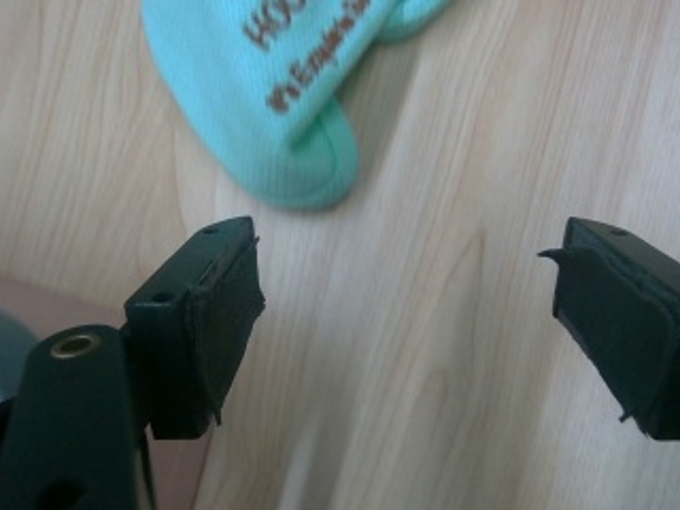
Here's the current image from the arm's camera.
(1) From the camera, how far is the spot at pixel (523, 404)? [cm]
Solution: Around 14.8 centimeters.
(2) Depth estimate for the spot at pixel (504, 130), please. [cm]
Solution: Around 15.8 centimeters.
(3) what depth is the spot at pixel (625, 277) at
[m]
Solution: Around 0.079 meters.
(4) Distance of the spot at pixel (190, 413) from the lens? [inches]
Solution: Around 3.1 inches.
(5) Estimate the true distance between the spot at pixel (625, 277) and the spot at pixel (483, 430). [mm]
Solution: Around 91 millimeters.
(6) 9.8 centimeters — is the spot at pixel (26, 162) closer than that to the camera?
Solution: No.
